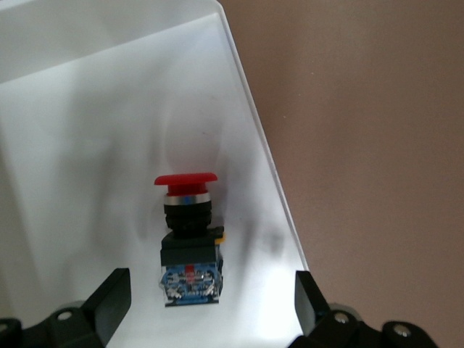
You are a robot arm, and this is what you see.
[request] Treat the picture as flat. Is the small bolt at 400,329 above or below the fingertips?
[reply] below
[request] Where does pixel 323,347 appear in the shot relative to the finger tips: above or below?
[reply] below
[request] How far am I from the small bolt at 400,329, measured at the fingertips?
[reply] 9.7 cm
